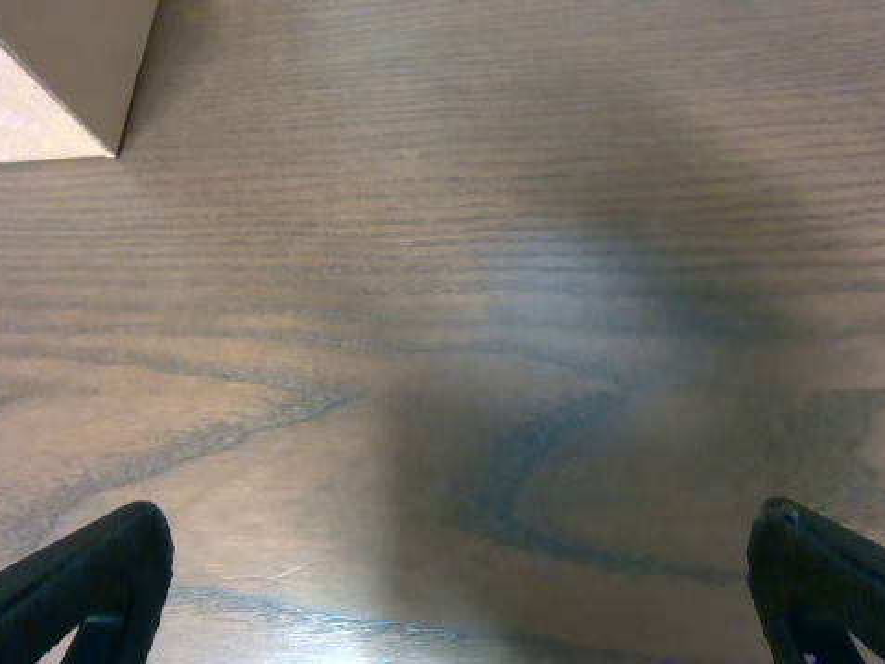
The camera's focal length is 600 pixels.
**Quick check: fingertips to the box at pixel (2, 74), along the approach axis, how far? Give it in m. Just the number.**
0.133

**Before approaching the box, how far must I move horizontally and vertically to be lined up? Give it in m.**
0.145 to the left, then 0.067 up

